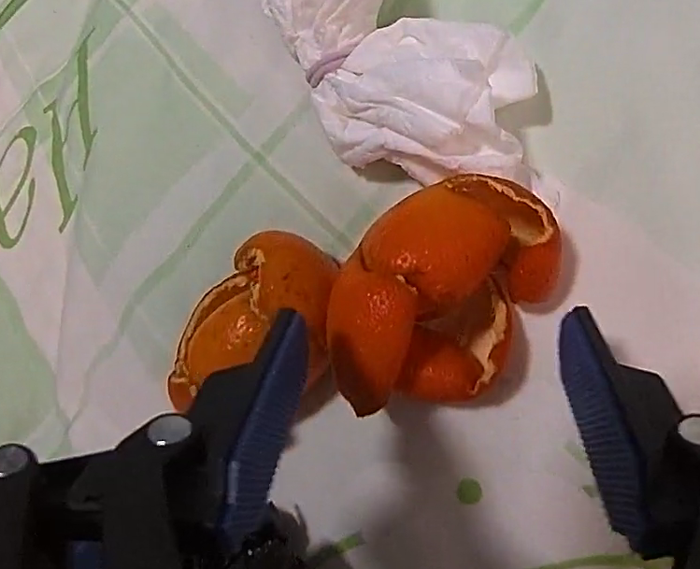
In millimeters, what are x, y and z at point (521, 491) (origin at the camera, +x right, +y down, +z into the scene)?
(44, 57, 143)

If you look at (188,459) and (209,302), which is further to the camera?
(209,302)

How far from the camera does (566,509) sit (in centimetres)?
13.6

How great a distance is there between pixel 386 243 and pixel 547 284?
0.142 ft

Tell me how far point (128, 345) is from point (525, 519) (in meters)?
0.148

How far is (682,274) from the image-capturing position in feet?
0.431

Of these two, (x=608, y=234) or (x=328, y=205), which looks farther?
(x=328, y=205)

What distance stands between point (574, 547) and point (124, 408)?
15.9 cm

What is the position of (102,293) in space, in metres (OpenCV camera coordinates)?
(-0.099, 0.007, 0.217)

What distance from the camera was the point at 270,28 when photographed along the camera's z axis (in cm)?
20.7

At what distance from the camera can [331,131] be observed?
0.565 ft

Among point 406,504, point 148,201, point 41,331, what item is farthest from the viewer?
point 41,331

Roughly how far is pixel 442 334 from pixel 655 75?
0.319 feet

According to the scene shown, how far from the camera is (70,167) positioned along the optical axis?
0.244 metres

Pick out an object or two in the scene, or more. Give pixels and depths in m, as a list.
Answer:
- tissue [389,69]: 0.156 m

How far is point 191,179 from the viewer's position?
20.6 centimetres

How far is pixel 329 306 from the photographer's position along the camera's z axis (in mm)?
150

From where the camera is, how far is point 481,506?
148mm
